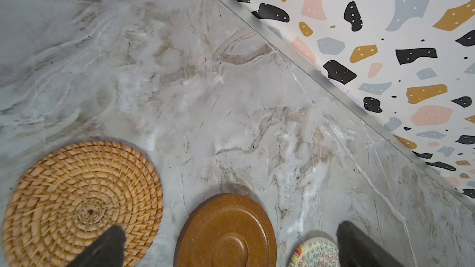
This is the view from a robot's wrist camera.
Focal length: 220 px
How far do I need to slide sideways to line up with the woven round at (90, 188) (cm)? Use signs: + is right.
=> -11.0
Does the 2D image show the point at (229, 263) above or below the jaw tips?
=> Below
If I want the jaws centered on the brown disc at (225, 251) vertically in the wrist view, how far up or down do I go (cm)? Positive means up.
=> -11.9
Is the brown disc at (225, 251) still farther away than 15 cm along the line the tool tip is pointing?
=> No
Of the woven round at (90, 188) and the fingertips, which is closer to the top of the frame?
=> The woven round at (90, 188)
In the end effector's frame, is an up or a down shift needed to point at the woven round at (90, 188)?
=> down
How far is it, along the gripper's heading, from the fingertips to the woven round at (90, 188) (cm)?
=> 7.1
